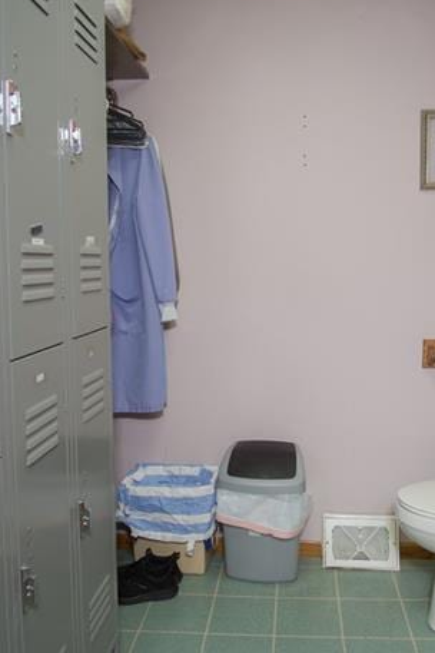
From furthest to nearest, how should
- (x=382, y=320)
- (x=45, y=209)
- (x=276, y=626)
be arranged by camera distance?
(x=382, y=320), (x=276, y=626), (x=45, y=209)

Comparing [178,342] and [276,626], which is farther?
[178,342]

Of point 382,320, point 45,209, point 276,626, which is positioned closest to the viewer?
point 45,209

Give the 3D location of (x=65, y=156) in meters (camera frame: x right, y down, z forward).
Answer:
(-0.37, -0.41, 1.52)

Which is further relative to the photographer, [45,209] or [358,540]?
[358,540]

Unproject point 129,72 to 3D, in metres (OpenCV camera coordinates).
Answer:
(-0.36, -1.05, 2.55)

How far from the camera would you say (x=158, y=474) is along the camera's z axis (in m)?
2.73

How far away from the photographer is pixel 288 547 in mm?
2491

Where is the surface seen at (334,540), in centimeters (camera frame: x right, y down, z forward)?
(52, 94, 267)

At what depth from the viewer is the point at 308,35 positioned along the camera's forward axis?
8.37 ft

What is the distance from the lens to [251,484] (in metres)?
2.45

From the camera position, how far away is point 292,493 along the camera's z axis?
2416 millimetres

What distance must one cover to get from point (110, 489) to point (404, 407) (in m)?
1.38

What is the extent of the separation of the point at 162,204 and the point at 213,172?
29 centimetres

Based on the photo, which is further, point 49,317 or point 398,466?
point 398,466

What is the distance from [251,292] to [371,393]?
2.27 ft

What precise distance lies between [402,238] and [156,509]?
1.55 meters

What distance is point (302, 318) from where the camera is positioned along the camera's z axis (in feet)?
8.79

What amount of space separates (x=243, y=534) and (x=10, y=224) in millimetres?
1728

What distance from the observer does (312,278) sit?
8.72 feet

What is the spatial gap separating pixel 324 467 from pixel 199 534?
0.62m

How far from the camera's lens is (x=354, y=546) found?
2.66 metres

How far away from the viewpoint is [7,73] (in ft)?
4.01
